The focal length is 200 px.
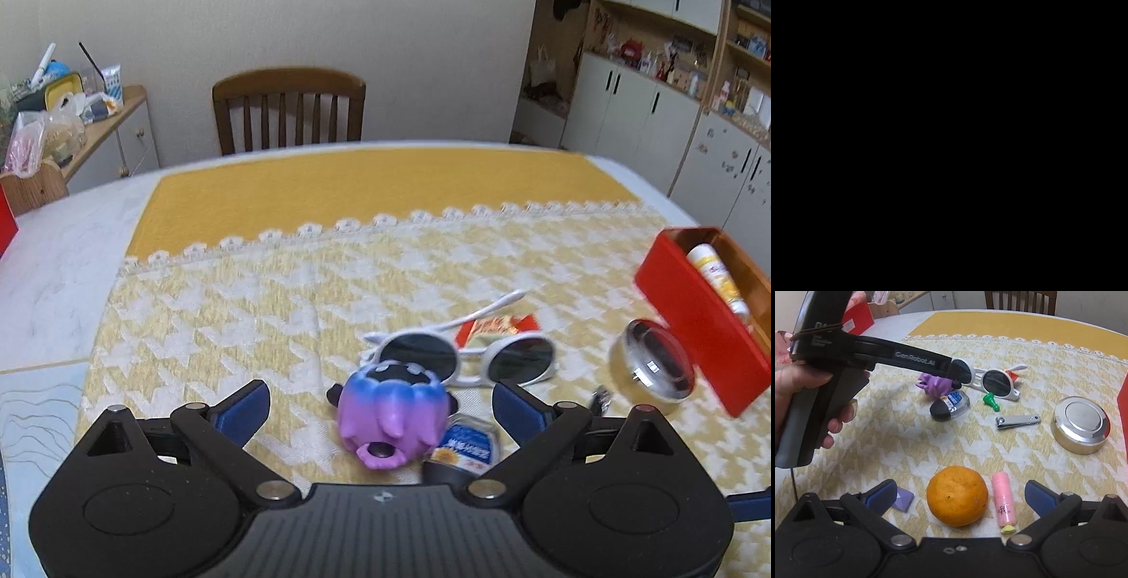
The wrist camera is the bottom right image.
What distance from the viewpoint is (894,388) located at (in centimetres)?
33.8

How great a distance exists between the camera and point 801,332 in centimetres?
10.8

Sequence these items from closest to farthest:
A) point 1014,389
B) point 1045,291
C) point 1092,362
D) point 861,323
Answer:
point 1014,389
point 1092,362
point 861,323
point 1045,291

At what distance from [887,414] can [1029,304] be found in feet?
3.419

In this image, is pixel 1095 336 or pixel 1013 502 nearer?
pixel 1013 502

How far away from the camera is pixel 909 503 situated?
0.198 meters

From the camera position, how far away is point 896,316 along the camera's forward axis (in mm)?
640

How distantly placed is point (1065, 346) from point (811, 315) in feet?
1.379

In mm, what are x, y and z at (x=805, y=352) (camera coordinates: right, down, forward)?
(-111, -61, 115)

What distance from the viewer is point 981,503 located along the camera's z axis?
15.7cm

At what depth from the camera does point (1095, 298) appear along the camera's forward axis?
734mm

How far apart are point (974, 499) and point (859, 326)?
0.694 meters

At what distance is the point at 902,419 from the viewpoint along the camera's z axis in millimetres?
284

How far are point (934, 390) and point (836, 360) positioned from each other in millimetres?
152

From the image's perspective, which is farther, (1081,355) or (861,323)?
(861,323)

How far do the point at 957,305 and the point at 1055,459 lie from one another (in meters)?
1.250

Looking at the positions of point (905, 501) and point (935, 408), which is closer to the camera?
point (905, 501)

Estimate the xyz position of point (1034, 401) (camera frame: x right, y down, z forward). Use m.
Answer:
(0.113, -0.046, 0.263)

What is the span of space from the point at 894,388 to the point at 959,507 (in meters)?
0.255

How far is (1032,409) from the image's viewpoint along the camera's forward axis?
254mm

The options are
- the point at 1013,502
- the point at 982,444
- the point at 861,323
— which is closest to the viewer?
the point at 1013,502

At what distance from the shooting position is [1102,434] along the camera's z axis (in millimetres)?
184

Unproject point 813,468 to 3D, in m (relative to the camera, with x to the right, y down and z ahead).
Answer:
(-0.213, 0.051, 0.258)
